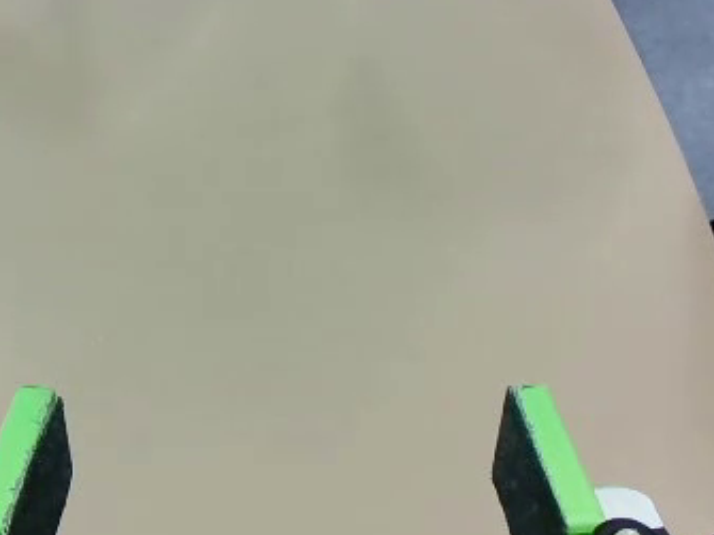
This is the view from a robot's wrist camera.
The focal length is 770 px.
Tell me the distance from the viewpoint to point (565,11). In mm, please.

approximately 661 millimetres

Depth estimate for point (391,410), please. In mm, please.

approximately 551 millimetres

Are the camera and point (5,214) separated by more than 300 millimetres?

yep

